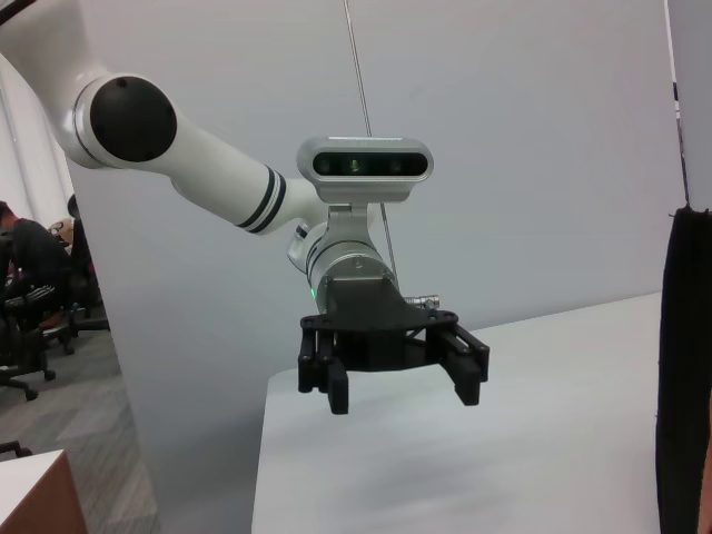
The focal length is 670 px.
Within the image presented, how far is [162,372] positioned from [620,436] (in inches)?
23.60

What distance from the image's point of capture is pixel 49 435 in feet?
10.005

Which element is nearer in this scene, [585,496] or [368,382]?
[585,496]

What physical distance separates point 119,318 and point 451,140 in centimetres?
49.4

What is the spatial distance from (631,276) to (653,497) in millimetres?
530

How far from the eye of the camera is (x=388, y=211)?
892 millimetres

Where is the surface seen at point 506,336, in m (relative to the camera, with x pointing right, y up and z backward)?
(0.181, -0.085, -0.853)

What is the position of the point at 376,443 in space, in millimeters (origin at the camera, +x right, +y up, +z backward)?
(12, -157, -608)

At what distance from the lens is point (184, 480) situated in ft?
3.073

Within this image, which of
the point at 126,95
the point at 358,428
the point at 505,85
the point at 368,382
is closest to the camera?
the point at 126,95

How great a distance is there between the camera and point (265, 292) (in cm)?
89.9

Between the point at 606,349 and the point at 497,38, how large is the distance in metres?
0.411

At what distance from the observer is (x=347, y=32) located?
0.843 m

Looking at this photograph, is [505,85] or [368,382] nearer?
[368,382]

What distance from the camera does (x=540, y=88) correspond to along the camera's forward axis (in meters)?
0.877

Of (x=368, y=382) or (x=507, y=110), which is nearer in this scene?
(x=368, y=382)

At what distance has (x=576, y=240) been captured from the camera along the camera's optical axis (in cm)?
91.7

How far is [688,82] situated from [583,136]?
140 mm

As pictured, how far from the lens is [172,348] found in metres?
0.904

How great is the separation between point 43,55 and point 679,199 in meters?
0.790

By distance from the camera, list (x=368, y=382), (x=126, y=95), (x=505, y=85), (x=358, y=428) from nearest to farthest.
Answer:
1. (x=126, y=95)
2. (x=358, y=428)
3. (x=368, y=382)
4. (x=505, y=85)

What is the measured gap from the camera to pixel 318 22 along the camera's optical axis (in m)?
0.839

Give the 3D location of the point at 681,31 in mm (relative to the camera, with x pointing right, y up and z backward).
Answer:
(400, 298, -855)
